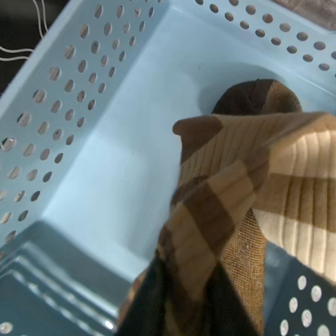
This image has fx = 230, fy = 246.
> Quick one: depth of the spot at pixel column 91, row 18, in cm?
It's about 13.5 centimetres away.
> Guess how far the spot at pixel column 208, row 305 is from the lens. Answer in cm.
The depth is 7.7 centimetres.
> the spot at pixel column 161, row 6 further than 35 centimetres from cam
nope
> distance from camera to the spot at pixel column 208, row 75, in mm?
It's 196 millimetres away.
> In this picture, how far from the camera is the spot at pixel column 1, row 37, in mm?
Close to 193 millimetres.
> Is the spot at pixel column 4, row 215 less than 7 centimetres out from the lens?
nope
